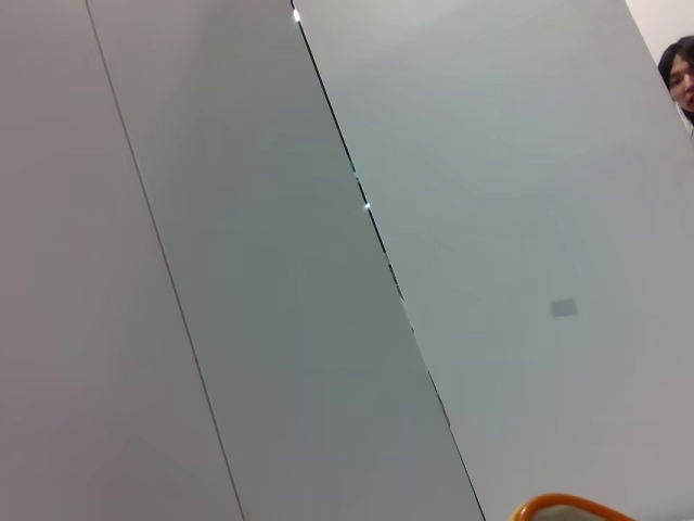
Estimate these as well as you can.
For this image, determine the depth of the spot at pixel (453, 170).

approximately 0.858 m

need distance the spot at pixel (453, 170) to the spot at pixel (277, 141)

approximately 0.240 m

So how far is the spot at pixel (389, 172) from the spot at pixel (480, 26)?

approximately 0.211 m

Tell me the distance between the camera and the spot at pixel (453, 150).

approximately 0.854 m

Distance of the spot at pixel (403, 119) relative to the spot at pixel (688, 495)?

approximately 0.562 m

